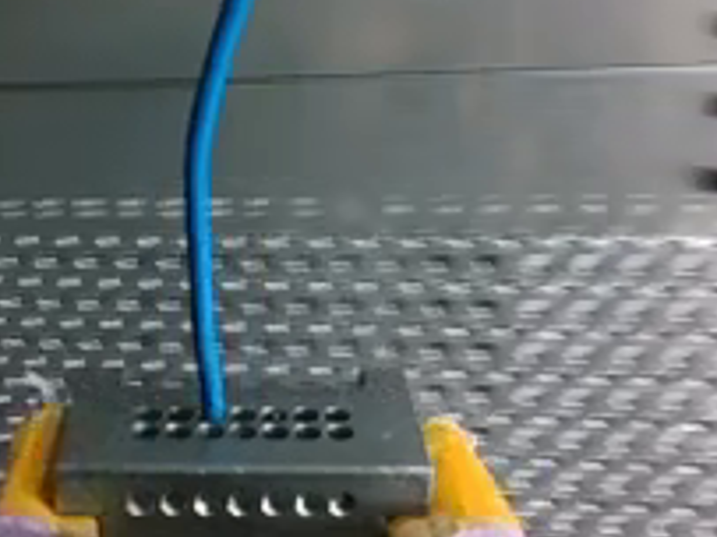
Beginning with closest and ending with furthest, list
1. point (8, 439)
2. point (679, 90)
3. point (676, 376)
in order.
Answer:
point (679, 90) → point (676, 376) → point (8, 439)

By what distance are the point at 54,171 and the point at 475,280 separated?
0.195 metres

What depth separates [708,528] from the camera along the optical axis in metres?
0.487

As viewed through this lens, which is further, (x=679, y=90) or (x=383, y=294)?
(x=383, y=294)

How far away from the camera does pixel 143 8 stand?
0.453 metres

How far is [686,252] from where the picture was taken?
458 mm

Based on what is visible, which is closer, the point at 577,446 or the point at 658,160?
the point at 658,160

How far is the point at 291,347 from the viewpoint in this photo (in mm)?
484

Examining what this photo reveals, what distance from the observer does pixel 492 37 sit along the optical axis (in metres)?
0.443

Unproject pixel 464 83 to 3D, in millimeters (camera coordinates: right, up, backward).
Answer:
(43, 76, -448)

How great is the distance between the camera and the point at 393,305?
477 millimetres

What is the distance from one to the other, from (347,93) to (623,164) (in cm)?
11.6

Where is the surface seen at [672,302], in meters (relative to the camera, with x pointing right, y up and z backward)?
(0.130, -0.014, -0.463)

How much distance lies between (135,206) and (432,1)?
156mm

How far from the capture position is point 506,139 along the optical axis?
452 millimetres

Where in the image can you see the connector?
(238, 464)

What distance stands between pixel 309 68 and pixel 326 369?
0.135 m

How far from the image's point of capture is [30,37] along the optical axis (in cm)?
46.0
